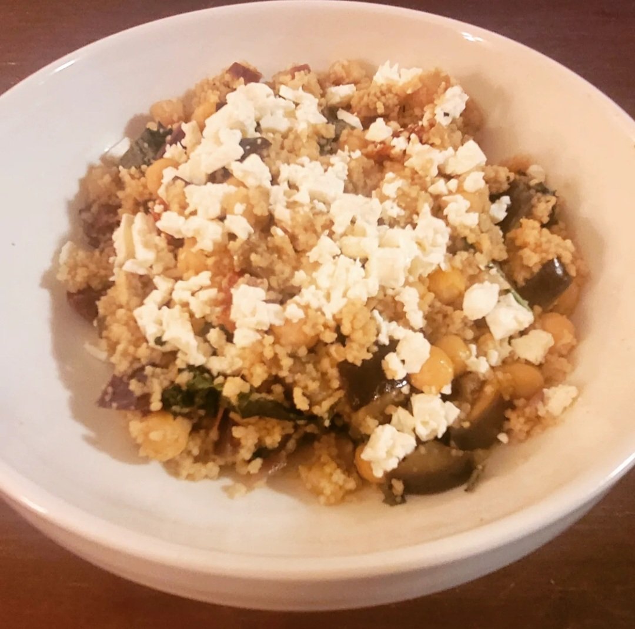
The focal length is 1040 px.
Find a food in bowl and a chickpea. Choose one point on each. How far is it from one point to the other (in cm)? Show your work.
Food in bowl: at (324, 282), depth ≈ 30.2 cm
Chickpea: at (160, 435), depth ≈ 29.4 cm
Difference in the image plane ≈ 6.3 cm
Depth difference = 30.2 - 29.4 = 0.8 cm
Straight-line distance = sqrt(difference in the image plane^2 + depth difference^2) = sqrt(6.3^2 + 0.8^2) = 6.4 cm
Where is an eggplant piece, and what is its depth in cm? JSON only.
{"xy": [434, 469], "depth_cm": 29.0}
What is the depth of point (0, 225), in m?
0.321
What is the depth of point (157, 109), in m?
0.357
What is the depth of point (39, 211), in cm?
33.4
